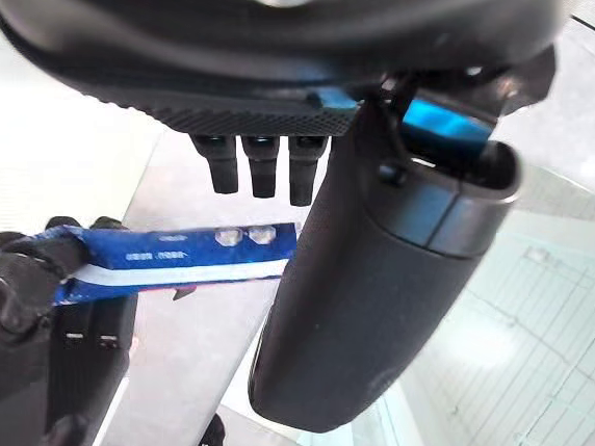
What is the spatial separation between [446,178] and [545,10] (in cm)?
2.3

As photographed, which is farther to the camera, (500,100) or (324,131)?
(324,131)

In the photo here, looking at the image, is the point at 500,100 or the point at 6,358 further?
the point at 6,358

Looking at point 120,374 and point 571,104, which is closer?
point 120,374

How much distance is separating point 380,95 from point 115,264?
147 mm

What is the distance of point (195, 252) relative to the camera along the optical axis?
0.148 m

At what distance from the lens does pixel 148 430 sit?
0.557 meters

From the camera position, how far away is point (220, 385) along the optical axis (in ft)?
1.768

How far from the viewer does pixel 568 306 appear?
1.659ft

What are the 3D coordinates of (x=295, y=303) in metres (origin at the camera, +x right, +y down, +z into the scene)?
(0.000, 0.017, 0.065)

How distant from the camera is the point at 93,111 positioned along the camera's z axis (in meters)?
0.384

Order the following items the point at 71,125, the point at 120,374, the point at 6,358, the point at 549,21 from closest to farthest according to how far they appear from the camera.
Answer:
the point at 549,21 → the point at 6,358 → the point at 120,374 → the point at 71,125

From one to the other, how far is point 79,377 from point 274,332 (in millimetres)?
145

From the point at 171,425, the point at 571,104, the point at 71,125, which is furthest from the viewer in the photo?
the point at 171,425

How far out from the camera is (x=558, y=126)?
45.8 cm

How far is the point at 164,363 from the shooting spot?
1.774ft

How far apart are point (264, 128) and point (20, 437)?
0.132 metres

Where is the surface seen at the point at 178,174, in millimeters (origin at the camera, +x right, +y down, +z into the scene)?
(-199, -81, 516)

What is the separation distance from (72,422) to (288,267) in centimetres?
14.3

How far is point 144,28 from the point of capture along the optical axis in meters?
0.042

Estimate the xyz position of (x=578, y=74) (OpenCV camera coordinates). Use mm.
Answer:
(402, -213, 444)

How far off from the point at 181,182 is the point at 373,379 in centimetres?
50.8

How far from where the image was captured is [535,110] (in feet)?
1.488
